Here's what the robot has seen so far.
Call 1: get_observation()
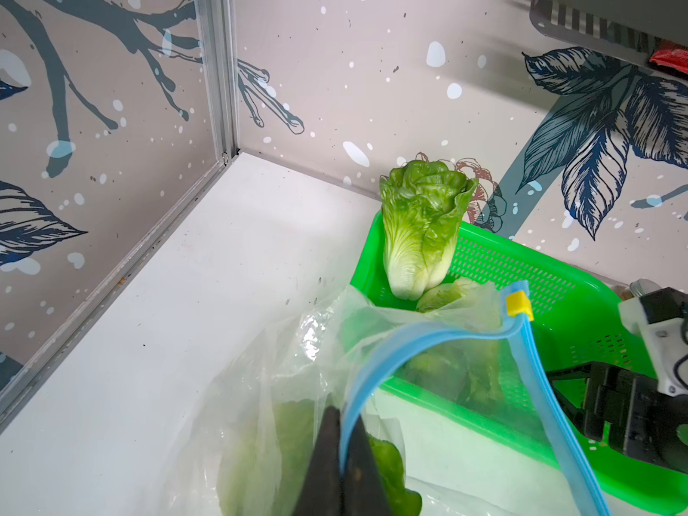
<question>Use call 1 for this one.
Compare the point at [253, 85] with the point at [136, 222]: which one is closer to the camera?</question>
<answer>point at [136, 222]</answer>
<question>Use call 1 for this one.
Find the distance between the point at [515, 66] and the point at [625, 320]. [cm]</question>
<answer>35.9</answer>
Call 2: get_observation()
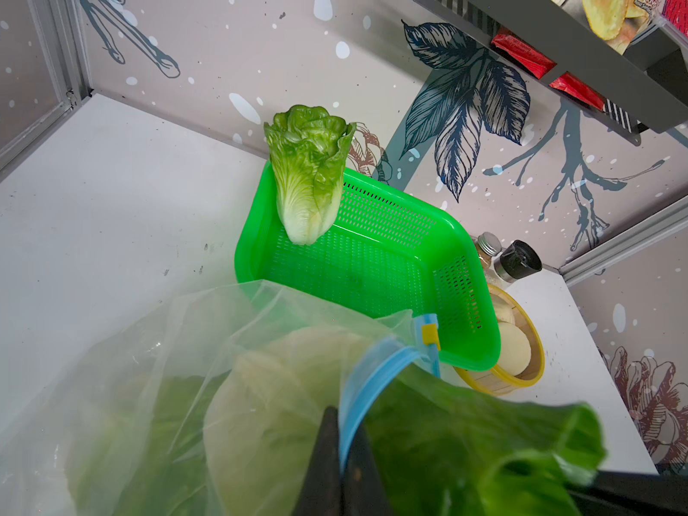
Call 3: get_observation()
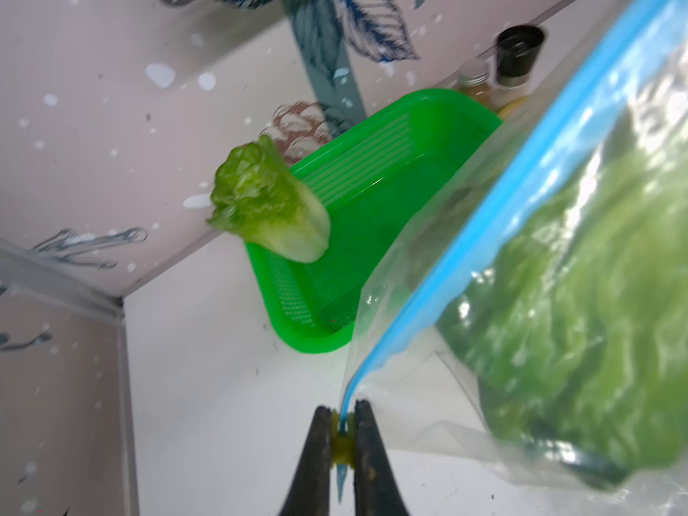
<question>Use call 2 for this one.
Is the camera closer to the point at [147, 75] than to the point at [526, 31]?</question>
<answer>No</answer>
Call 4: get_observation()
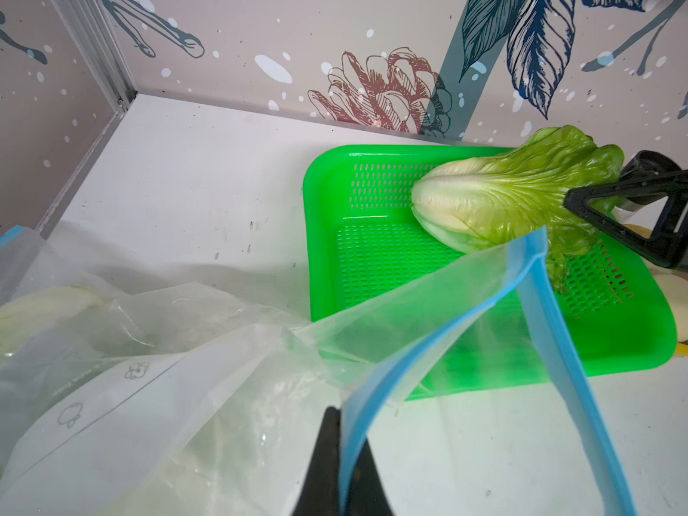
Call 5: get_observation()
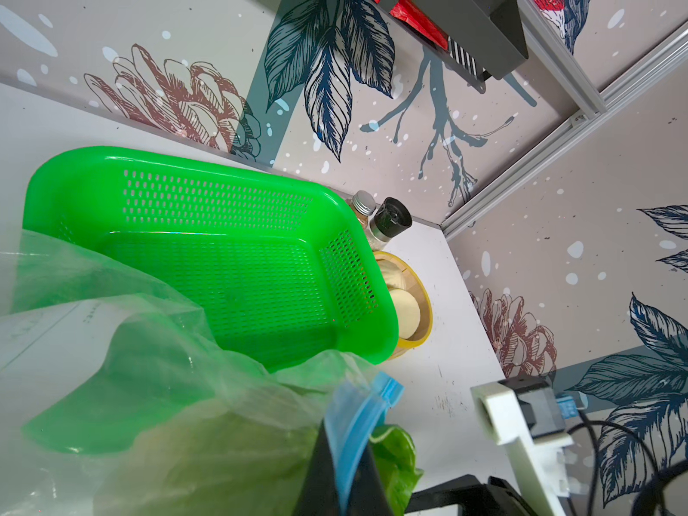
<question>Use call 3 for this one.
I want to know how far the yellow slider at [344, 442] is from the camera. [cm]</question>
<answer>8.4</answer>
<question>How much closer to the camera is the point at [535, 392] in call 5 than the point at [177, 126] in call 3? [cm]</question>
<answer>25.1</answer>
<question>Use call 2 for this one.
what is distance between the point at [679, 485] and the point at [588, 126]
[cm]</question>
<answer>67.0</answer>
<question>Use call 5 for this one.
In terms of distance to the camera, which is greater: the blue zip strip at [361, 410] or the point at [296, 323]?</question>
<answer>point at [296, 323]</answer>
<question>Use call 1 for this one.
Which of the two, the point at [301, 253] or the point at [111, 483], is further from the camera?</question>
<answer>point at [301, 253]</answer>
